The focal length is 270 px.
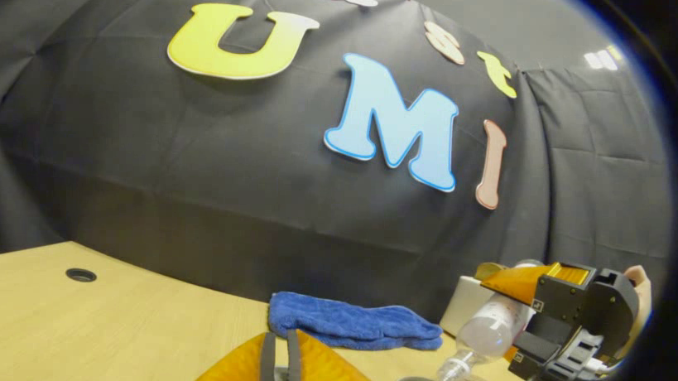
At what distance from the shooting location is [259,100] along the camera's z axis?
0.526 meters

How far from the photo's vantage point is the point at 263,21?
56.2 cm

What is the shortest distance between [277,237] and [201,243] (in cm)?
15.6

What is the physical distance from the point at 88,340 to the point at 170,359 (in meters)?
0.098

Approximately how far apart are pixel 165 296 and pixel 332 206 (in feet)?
1.259

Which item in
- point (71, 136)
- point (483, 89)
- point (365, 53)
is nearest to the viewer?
point (71, 136)

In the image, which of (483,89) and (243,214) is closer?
(243,214)

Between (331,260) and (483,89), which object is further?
(483,89)

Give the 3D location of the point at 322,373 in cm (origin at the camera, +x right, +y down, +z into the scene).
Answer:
(-0.2, 8.1, 8.1)

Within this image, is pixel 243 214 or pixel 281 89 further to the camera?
pixel 281 89

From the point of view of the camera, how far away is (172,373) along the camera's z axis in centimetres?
15.9

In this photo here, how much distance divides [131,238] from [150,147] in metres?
0.219

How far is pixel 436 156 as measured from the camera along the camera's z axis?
68.0 cm

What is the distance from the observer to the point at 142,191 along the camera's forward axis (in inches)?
16.16

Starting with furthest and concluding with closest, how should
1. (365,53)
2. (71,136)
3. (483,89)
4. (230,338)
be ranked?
(483,89)
(365,53)
(71,136)
(230,338)

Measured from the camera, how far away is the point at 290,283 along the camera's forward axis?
51.7 cm

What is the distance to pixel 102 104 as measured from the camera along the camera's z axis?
1.220 ft

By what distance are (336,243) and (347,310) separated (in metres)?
0.163

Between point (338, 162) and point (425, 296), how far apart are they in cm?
45.7

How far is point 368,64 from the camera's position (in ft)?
2.148

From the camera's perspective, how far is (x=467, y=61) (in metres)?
0.857

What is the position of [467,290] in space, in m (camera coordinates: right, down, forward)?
(0.339, 0.265, 0.569)

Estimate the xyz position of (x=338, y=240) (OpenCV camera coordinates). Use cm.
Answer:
(0.0, 12.0, 55.6)
